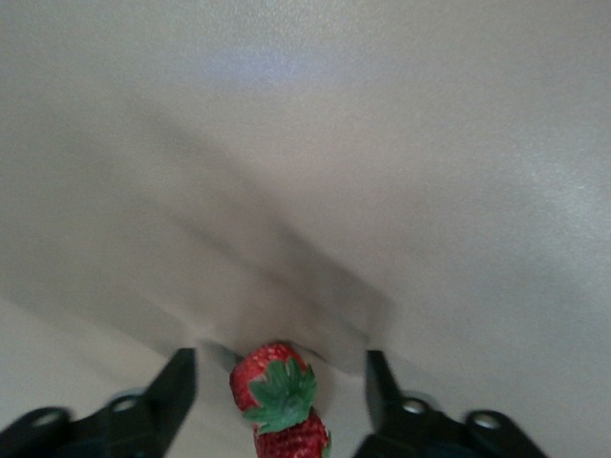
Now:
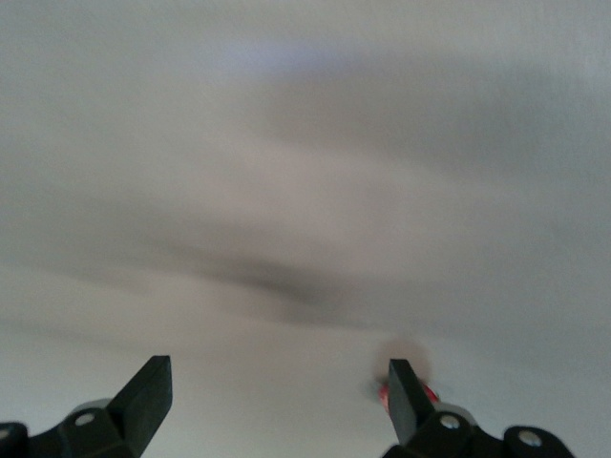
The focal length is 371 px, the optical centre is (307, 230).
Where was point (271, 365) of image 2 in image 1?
[114, 320]
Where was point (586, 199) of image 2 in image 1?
[599, 213]
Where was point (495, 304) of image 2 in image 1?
[440, 327]
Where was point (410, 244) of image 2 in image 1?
[362, 195]
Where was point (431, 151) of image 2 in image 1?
[435, 62]
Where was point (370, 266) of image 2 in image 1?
[300, 210]
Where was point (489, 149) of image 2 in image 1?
[508, 90]
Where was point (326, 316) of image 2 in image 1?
[216, 267]
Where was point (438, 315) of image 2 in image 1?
[364, 318]
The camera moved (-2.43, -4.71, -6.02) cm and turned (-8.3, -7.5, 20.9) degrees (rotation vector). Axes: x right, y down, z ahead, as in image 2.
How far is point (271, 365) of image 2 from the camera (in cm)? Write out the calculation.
Match in image 1: (114, 320)
Lens distortion: small
With the camera's turn undone = (114, 320) rotated by (8.3, 7.5, -20.9) degrees = (207, 312)
Shift in x = 207 − 271 = -64 px
Pixels from centre = 207 − 307 = -100 px
Depth = (focal length × move right − pixels from centre × move ahead) ÷ shift = (371 × (-2.43) − (-100) × (-6.02)) ÷ (-64) = (-901.53 − 602) ÷ (-64) = -1503.53 ÷ (-64) = 23.5 cm
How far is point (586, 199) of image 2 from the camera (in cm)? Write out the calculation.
Match in image 1: (599, 213)
Lens distortion: small
With the camera's turn undone = (599, 213) rotated by (8.3, 7.5, -20.9) degrees = (660, 23)
Shift in y = 23 − 199 = -176 px
Pixels from centre = 23 − 230 = -207 px
Depth = (focal length × move down − pixels from centre × move ahead) ÷ shift = (371 × (-4.71) − (-207) × (-6.02)) ÷ (-176) = (-1747.41 − 1246.14) ÷ (-176) = -2993.55 ÷ (-176) = 17.0 cm
